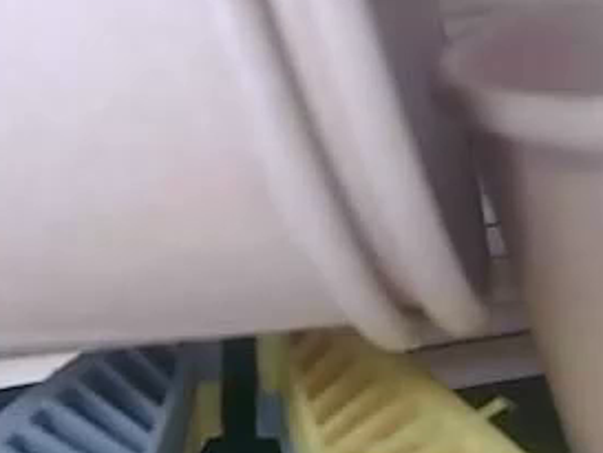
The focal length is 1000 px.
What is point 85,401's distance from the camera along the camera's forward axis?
0.463 ft

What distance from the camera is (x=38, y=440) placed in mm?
132

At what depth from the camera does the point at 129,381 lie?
14.7 cm

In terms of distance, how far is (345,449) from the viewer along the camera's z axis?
5.39 inches
